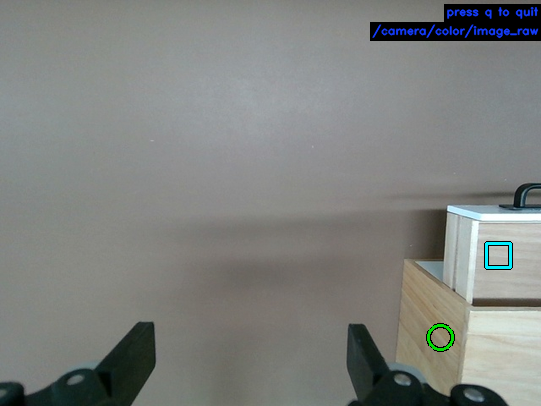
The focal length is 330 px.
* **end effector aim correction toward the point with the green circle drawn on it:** right 10.3 inches, then down 6.5 inches
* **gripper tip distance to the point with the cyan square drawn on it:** 16.3 inches
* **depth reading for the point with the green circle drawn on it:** 19.3 inches
